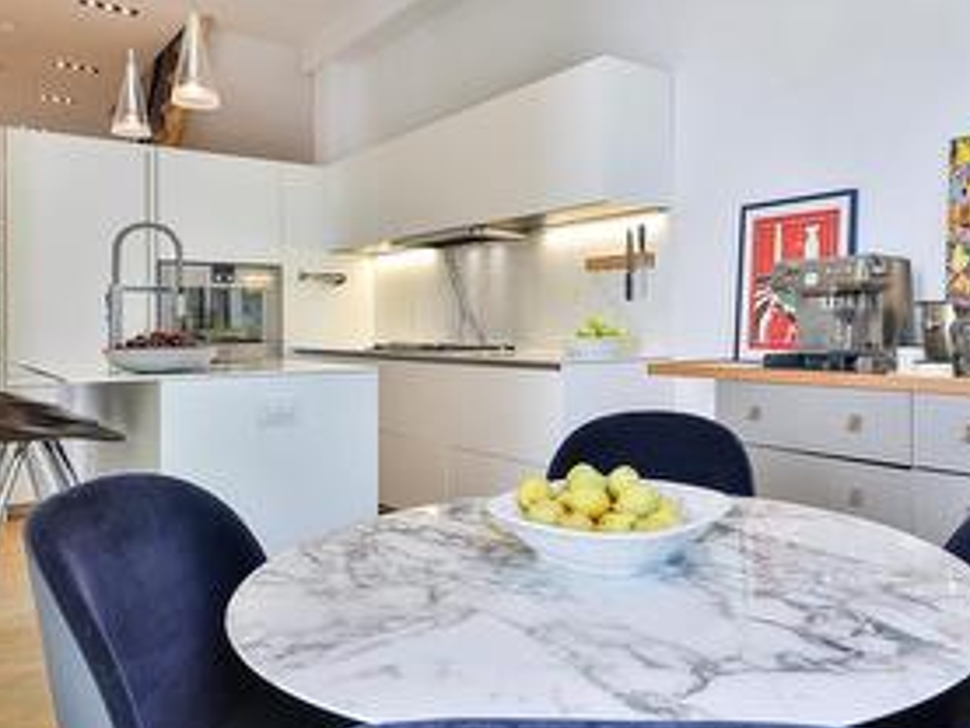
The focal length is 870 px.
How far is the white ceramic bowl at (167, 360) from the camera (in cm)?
292.8
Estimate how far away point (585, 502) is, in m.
1.261
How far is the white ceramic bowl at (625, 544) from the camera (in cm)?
119.7
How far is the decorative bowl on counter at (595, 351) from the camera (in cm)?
376.1
